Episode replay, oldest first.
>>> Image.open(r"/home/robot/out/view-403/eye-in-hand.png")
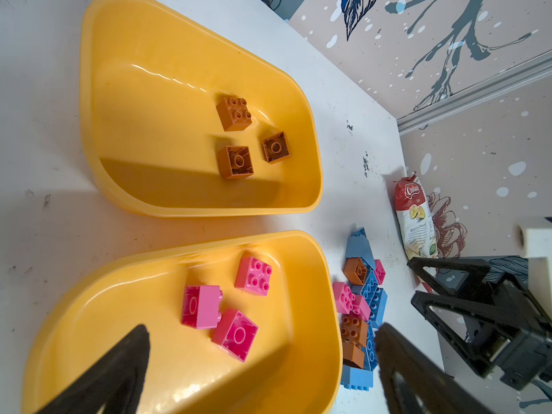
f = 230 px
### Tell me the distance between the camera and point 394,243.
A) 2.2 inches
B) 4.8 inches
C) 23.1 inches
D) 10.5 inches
C

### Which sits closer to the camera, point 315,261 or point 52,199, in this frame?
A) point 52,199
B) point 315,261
A

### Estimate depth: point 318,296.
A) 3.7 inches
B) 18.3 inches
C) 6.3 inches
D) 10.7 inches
D

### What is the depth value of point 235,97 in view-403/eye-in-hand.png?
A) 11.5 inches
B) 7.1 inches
A

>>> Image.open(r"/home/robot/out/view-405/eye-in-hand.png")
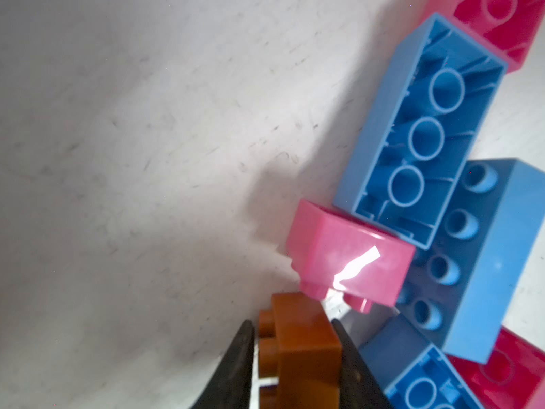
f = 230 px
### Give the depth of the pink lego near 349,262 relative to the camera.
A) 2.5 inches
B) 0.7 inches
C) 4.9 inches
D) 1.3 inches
A

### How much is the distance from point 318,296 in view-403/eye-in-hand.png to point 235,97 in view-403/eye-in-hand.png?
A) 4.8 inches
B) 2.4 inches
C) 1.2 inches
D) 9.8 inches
D

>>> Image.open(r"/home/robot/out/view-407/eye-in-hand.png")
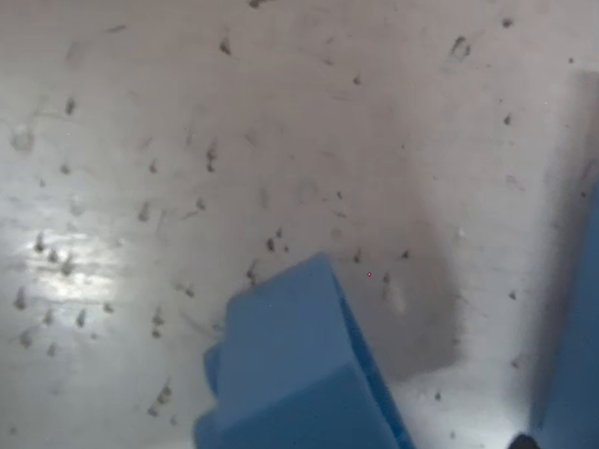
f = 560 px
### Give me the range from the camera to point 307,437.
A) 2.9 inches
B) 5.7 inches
A

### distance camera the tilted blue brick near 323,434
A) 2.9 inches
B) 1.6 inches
A

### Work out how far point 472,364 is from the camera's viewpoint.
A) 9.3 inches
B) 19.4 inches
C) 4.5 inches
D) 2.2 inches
C

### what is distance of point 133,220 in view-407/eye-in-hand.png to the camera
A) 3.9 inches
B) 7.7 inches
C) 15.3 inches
A

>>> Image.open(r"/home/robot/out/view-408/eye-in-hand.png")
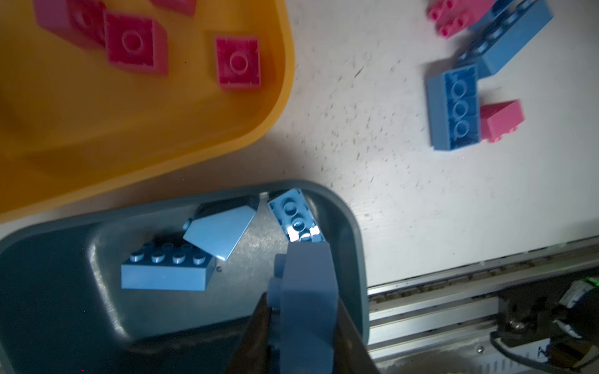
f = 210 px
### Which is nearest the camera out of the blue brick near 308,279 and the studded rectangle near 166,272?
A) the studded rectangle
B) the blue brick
B

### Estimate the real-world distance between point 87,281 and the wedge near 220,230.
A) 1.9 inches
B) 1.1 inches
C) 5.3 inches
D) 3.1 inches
C

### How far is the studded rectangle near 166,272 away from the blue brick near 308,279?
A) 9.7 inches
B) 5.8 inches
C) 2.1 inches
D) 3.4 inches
B

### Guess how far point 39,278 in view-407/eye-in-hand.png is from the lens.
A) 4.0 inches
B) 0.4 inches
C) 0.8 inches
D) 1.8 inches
A

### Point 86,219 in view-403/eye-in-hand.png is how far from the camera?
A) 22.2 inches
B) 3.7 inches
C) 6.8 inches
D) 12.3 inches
C

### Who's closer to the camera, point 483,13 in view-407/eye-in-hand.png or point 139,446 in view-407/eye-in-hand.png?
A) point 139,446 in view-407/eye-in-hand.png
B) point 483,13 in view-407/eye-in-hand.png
B

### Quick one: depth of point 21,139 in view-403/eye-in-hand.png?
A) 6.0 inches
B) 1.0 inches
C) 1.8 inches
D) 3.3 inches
A

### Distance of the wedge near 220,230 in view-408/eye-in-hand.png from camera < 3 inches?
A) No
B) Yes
A

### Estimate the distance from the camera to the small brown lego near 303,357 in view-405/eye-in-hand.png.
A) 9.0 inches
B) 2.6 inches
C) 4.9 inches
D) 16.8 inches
B

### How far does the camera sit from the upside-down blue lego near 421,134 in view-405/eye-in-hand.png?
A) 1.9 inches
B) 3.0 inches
B

